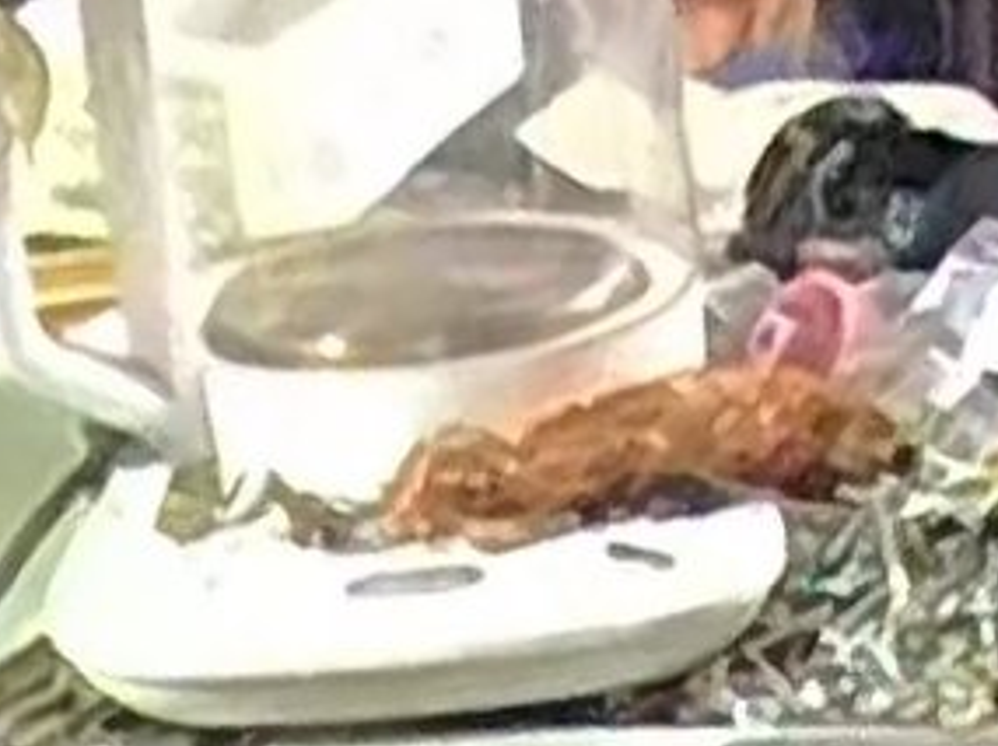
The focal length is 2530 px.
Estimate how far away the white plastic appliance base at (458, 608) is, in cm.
56.8
